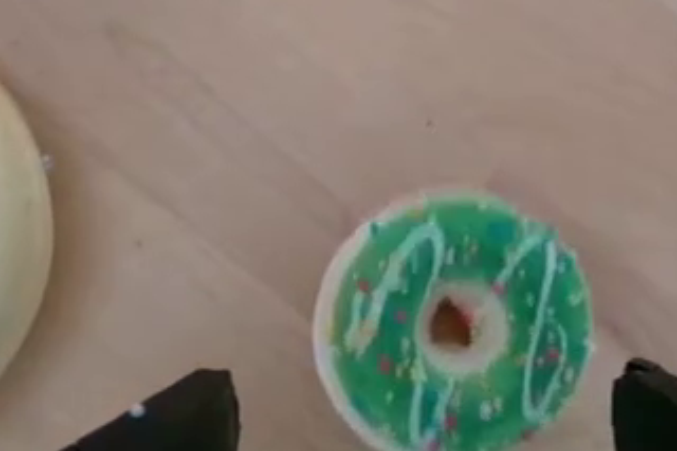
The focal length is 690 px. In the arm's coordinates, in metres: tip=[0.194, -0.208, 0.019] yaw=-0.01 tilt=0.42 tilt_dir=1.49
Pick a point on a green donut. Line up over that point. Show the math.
Green donut: at (451, 325)
Going straight down, the gripper lands at: (422, 384)
Offset right in the image: about 0.006 m
Offset up in the image: about 0.010 m
Image right, in the arm's axes = (cos(yaw), sin(yaw)) = (cos(-0.01), sin(-0.01)) = (1.000, -0.010)
Image up, in the arm's axes = (-sin(yaw), cos(yaw)) = (0.010, 1.000)
Move = offset right * image right + offset up * image up = 0.006 * (1.000, -0.010) + 0.010 * (0.010, 1.000) = (0.006, 0.010) m
New position = tip + move = (0.194, -0.208) + (0.006, 0.010) = (0.200, -0.198) m
Distance to move = sqrt(0.006^2 + 0.010^2) = 0.012 m
Lined up before moving (within 0.02 m)? 0.012 < 0.02, so yes
